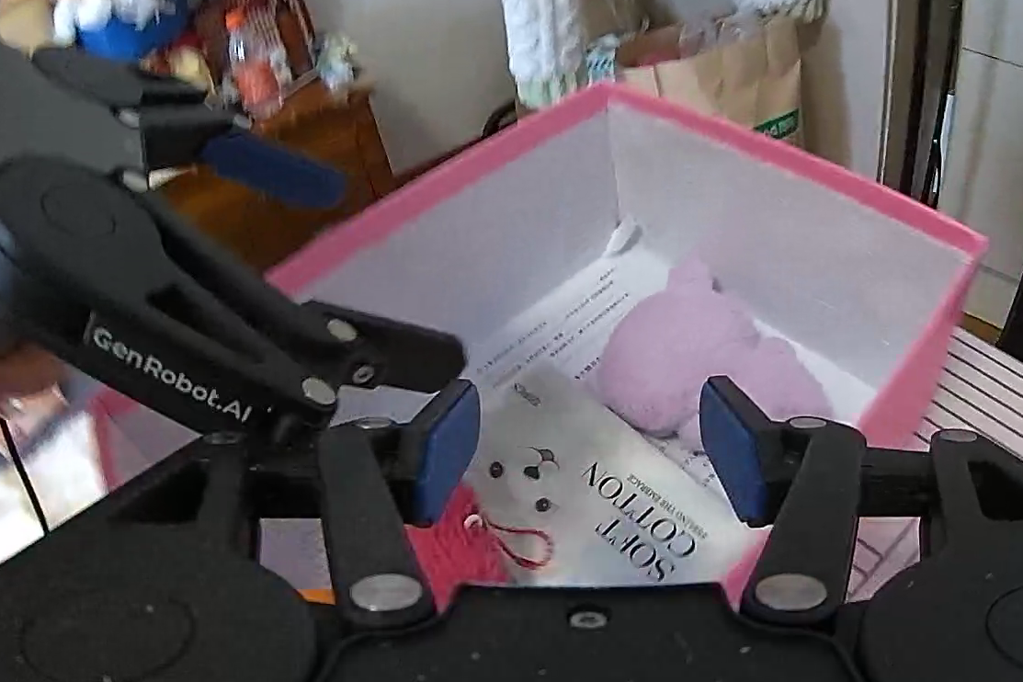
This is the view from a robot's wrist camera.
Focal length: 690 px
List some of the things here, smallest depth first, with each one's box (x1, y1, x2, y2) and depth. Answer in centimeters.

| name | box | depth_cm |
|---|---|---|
| purple plush toy | [596, 258, 832, 449] | 29.4 |
| pink storage box | [272, 85, 985, 445] | 37.7 |
| plastic bottle | [225, 9, 283, 119] | 99.8 |
| wooden cabinet | [162, 83, 395, 270] | 106.5 |
| brown paper bag | [616, 17, 802, 146] | 109.5 |

